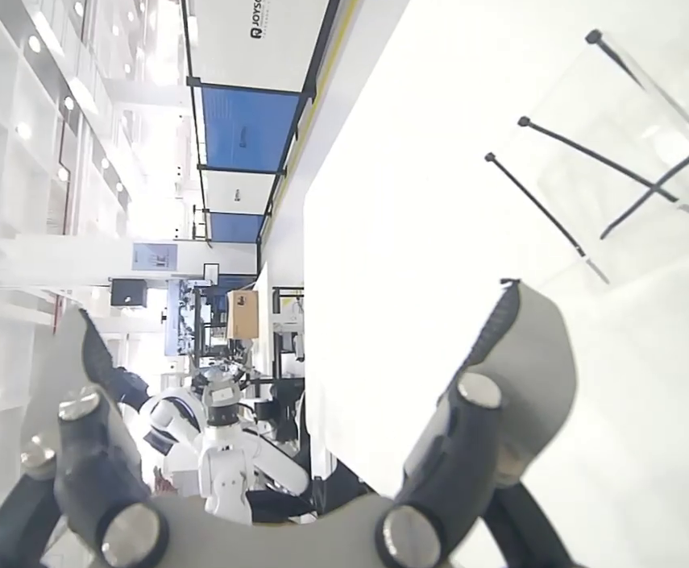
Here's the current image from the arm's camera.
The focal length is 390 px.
Of the point at (207,72) and the point at (139,217), the more remote from the camera is the point at (139,217).
The actual distance between the point at (139,217) and the point at (595,545) is close to 20.5 feet.
The distance between the lens and the point at (342,164) is 2.1 feet.
